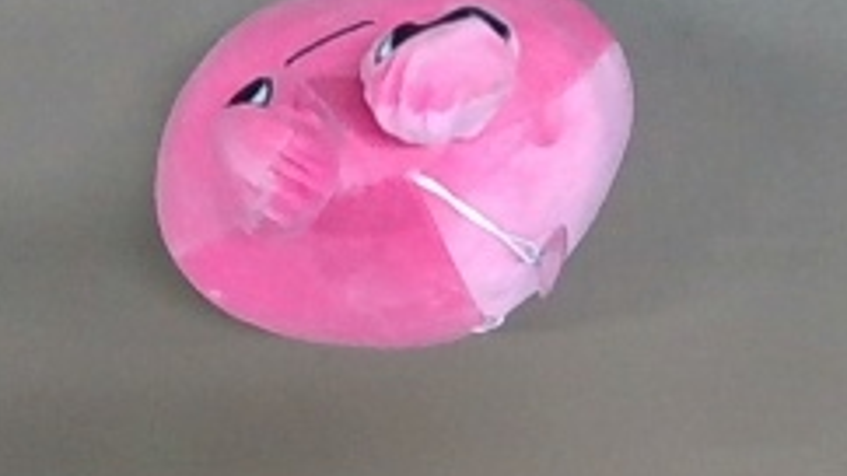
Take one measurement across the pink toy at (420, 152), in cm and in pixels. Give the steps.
Actual size ≈ 17.2 cm
Edges: (162, 152), (621, 152)
Apparent size = 621 − 162 = 459 px
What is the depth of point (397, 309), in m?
0.505
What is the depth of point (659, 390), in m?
0.626
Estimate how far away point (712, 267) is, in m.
0.616
